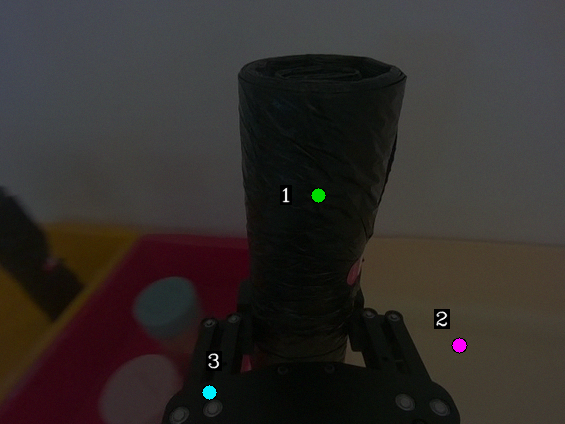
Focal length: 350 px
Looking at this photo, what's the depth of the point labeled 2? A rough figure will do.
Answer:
0.31m
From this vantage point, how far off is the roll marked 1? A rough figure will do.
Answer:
0.10m
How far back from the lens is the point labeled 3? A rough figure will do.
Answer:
0.10m
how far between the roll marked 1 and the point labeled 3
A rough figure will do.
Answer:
0.07m
